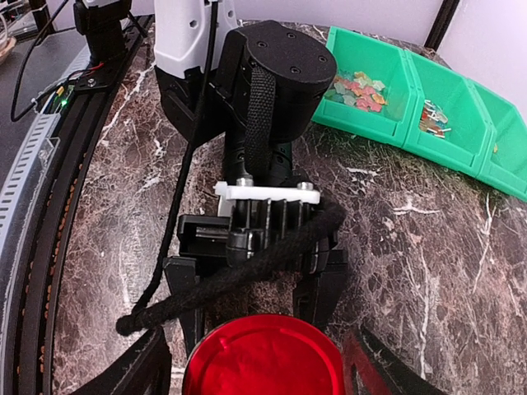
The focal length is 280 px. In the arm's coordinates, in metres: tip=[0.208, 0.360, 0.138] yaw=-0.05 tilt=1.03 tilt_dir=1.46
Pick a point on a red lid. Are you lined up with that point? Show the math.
Red lid: at (269, 354)
Going straight down, the gripper lands at: (256, 341)
Error right in the picture ≈ 0.004 m
Error up in the picture ≈ -0.005 m
Picture right, in the arm's axes = (cos(yaw), sin(yaw)) = (cos(-0.05), sin(-0.05)) = (0.999, -0.050)
Picture up, in the arm's axes = (-sin(yaw), cos(yaw)) = (0.050, 0.999)
Move = error right × picture right + error up × picture up = 0.004 × (0.999, -0.050) + (-0.005) × (0.050, 0.999) = (0.004, -0.005) m
New position = tip + move = (0.208, 0.360) + (0.004, -0.005) = (0.212, 0.355) m
Distance to move = √(0.004² + (-0.005)²) = 0.006 m
Lined up (within 0.02 m)? 0.006 < 0.02, so yes
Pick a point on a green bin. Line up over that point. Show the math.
Green bin: at (357, 53)
Going straight down, the gripper lands at: (256, 341)
Error right in the picture ≈ 0.167 m
Error up in the picture ≈ 0.388 m
Picture right, in the arm's axes = (cos(yaw), sin(yaw)) = (cos(-0.05), sin(-0.05)) = (0.999, -0.050)
Picture up, in the arm's axes = (-sin(yaw), cos(yaw)) = (0.050, 0.999)
Move = error right × picture right + error up × picture up = 0.167 × (0.999, -0.050) + 0.388 × (0.050, 0.999) = (0.186, 0.379) m
New position = tip + move = (0.208, 0.360) + (0.186, 0.379) = (0.394, 0.739) m
Distance to move = √(0.186² + 0.379²) = 0.422 m
Lined up to begin with (within 0.02 m)? 0.422 ≥ 0.02, so no
